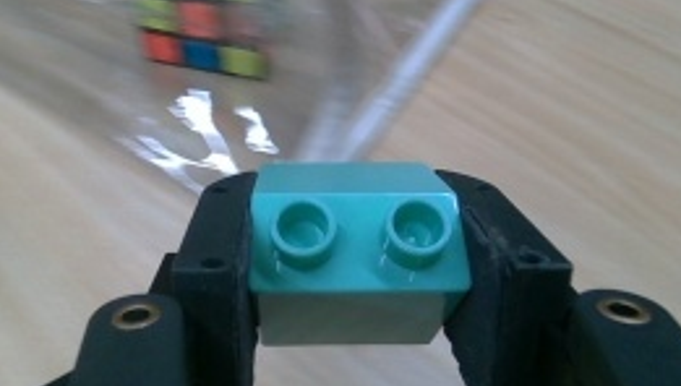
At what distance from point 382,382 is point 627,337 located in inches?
4.60

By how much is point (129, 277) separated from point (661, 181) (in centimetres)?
21.0

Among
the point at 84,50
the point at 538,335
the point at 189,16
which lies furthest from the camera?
the point at 84,50

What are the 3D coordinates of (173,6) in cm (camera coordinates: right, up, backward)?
(-6.8, 7.6, -22.5)

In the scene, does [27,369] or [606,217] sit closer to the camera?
[27,369]

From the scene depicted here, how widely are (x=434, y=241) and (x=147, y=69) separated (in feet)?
0.66

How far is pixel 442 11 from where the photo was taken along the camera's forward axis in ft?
0.97

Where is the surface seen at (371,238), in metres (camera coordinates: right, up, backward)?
(0.004, -0.007, -0.086)

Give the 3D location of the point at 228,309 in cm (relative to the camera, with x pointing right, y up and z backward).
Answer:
(-1.4, -1.4, -7.0)

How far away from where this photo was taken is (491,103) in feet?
0.85

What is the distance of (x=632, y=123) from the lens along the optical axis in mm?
260

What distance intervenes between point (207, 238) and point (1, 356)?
0.415 ft

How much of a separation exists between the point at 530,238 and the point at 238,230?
40mm

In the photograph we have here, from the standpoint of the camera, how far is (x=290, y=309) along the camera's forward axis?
0.09m

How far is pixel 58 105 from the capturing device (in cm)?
23.0

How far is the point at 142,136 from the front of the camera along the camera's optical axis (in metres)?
0.22

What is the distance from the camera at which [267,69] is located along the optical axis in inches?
10.13

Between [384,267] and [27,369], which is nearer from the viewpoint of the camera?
[384,267]

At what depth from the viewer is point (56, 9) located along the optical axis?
270 mm

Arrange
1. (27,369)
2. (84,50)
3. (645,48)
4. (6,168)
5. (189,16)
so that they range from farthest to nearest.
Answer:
(645,48)
(84,50)
(189,16)
(6,168)
(27,369)

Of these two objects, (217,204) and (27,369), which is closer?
(217,204)

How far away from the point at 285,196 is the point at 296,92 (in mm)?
168

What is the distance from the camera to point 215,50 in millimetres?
241
